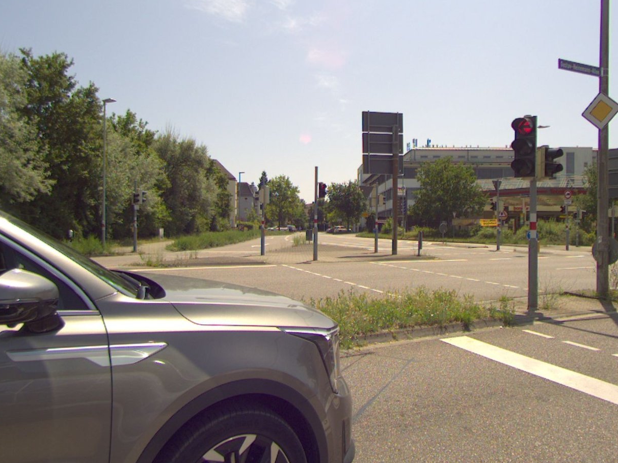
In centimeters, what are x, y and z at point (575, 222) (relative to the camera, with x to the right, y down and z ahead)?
(2733, -94, 5317)

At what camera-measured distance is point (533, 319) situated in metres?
8.10

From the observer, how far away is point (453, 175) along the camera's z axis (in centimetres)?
5754

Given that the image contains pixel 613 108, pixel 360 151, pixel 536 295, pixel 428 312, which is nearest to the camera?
pixel 428 312

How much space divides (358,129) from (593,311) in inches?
659

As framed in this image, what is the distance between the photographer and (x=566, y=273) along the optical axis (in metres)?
15.4

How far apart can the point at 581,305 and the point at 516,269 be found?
21.2 ft

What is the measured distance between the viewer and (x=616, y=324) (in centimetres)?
796

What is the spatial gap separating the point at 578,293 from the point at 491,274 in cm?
370

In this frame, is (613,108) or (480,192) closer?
(613,108)

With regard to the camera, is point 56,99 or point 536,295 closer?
point 536,295

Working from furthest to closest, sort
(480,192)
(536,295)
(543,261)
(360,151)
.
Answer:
1. (480,192)
2. (360,151)
3. (543,261)
4. (536,295)

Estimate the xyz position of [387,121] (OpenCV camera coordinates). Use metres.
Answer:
(3.82, -5.20, 24.84)

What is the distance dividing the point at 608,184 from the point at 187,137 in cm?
3220

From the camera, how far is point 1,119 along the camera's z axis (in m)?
21.7

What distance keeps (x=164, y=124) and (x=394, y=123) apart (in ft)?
86.0

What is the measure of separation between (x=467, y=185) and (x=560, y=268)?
40.9 meters

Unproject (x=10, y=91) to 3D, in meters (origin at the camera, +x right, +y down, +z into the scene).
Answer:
(-13.87, -6.26, 22.50)

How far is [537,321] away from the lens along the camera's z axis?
26.1 ft

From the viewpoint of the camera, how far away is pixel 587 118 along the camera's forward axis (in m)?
11.3

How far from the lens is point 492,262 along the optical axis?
1845cm

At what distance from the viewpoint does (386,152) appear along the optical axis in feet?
81.6

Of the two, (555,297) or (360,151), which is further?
(360,151)
